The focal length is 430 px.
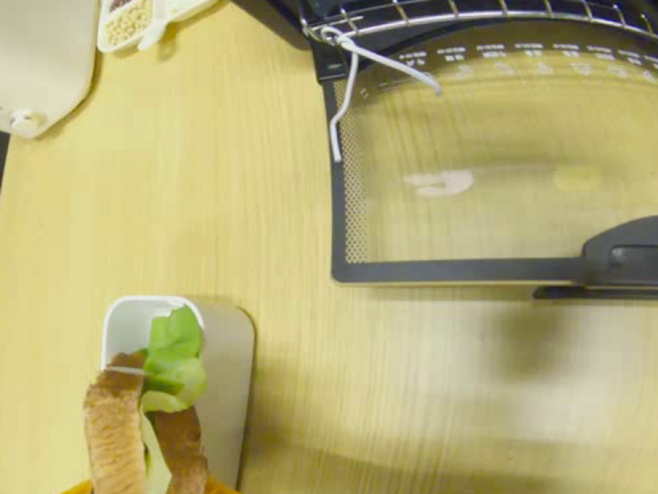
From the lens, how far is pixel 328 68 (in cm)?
21.8

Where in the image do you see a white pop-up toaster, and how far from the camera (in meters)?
(1, 44), 0.227 meters

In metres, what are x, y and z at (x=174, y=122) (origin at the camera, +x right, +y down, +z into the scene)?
(-0.101, -0.105, 0.282)

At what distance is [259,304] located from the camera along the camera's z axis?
221mm

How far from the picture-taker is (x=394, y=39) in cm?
20.1

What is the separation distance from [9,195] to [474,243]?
45.0 centimetres

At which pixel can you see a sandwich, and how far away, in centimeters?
(146, 470), 9.7 centimeters

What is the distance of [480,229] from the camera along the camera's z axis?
0.618 ft

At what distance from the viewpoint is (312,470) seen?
185mm

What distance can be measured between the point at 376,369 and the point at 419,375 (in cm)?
2.2

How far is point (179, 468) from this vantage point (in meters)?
0.101

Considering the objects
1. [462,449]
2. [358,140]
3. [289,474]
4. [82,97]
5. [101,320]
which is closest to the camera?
[462,449]

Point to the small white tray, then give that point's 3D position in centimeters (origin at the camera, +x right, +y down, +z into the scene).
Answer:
(228, 363), at (-4.5, 6.2, 18.8)

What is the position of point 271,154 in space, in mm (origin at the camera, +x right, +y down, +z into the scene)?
(-30, -61, 243)

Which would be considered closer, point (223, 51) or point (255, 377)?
point (255, 377)

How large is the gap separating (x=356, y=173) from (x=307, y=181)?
0.030 m

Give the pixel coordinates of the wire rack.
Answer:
(464, 12)

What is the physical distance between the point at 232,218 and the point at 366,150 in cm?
9.0

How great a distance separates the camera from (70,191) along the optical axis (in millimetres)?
317

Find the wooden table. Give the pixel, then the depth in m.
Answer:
[146, 205], 0.274 m

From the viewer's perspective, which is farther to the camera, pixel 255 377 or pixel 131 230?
pixel 131 230

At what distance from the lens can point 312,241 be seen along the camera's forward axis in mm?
221
